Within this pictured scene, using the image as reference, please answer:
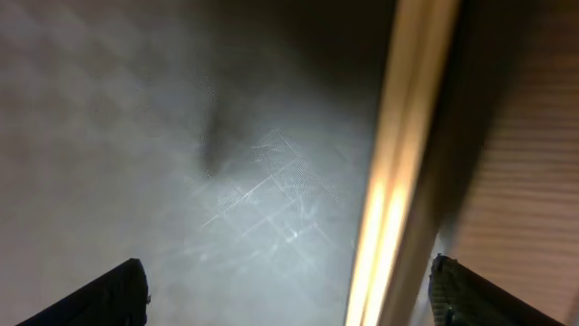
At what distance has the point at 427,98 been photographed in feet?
0.34

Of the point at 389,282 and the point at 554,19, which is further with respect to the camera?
the point at 389,282

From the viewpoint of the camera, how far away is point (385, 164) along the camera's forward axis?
112 mm

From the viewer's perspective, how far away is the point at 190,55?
4.18 inches

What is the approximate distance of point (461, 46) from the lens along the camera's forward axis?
99 mm

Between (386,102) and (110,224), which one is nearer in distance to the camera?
(386,102)

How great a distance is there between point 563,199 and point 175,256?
14.4 cm

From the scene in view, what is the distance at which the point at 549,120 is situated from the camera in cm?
10.6

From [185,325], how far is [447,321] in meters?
0.12

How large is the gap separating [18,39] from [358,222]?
0.13 metres

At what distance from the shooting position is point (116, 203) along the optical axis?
129 millimetres

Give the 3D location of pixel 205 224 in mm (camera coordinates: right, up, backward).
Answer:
(-33, -24, -130)

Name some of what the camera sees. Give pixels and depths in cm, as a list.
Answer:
- chopsticks (401, 176): 11.3 cm

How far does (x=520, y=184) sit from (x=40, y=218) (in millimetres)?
182

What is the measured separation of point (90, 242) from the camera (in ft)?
0.45

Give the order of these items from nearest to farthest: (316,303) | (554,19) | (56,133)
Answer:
(554,19) < (56,133) < (316,303)

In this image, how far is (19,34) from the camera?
0.11 m

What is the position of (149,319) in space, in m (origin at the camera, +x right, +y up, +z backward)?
(-0.065, -0.072, -0.153)
